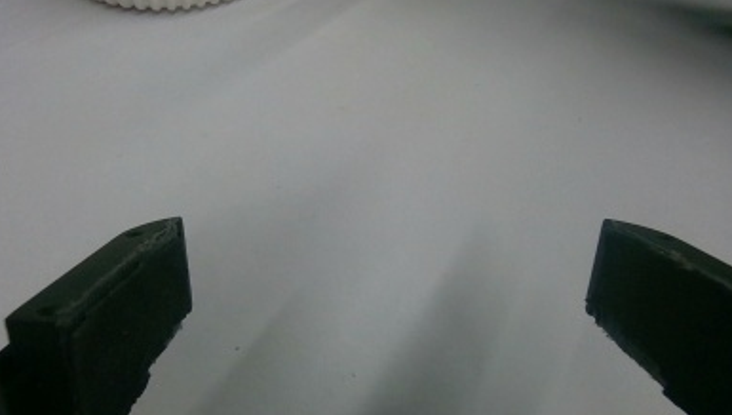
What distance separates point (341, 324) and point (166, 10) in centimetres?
18.2

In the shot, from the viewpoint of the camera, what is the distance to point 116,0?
0.19m

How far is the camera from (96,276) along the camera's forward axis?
6.2 centimetres

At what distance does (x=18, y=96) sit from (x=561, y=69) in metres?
0.26

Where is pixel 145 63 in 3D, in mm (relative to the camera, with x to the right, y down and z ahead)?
(-100, -65, 182)

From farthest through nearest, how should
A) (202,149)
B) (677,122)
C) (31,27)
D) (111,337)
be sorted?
(677,122)
(31,27)
(202,149)
(111,337)

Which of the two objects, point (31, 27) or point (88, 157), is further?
point (31, 27)

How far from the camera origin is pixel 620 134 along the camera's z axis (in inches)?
8.10

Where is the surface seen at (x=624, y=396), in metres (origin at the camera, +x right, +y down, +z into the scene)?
(0.083, 0.061, 0.134)

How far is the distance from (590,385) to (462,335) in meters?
0.04

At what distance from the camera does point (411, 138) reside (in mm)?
182

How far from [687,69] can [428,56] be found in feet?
0.52

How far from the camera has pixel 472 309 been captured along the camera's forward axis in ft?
0.47

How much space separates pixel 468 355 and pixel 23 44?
0.740ft

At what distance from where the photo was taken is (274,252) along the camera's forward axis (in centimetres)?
14.2

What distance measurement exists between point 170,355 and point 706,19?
371mm

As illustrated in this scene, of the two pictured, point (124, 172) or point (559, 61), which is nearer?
point (124, 172)

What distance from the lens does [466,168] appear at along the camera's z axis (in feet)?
0.58

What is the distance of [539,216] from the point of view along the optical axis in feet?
0.56

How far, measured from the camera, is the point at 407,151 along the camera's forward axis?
0.581ft

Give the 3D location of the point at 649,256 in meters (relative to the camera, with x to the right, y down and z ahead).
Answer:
(0.051, 0.009, 0.076)

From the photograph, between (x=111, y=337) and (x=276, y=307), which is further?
(x=276, y=307)

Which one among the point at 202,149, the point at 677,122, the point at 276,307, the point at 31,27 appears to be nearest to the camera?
the point at 276,307
